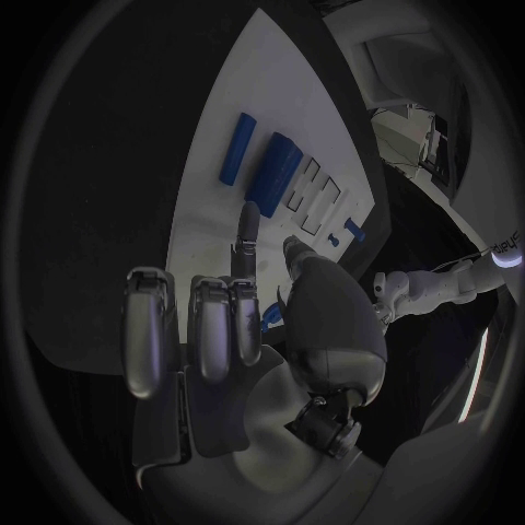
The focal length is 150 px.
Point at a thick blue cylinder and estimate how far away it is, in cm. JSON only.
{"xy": [243, 131], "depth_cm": 10.1}
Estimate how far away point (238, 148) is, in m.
0.107
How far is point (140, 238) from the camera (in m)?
0.124
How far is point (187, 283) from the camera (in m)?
0.165
